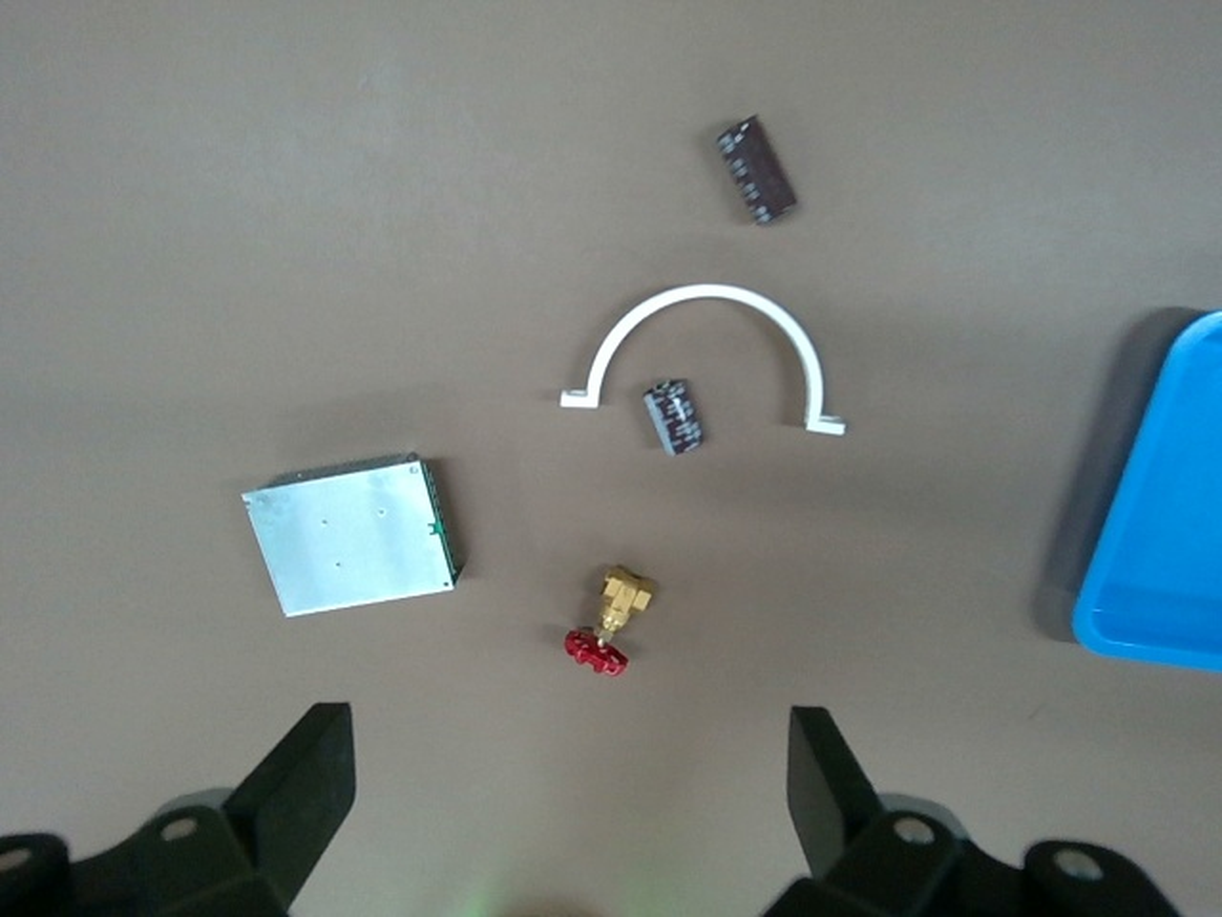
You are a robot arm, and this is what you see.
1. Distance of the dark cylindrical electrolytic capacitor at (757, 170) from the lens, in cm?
It's about 46.6 centimeters away.
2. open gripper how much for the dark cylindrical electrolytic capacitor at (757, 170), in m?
It's about 0.030 meters across.
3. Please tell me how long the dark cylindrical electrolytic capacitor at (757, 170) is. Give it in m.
Looks like 0.062 meters.
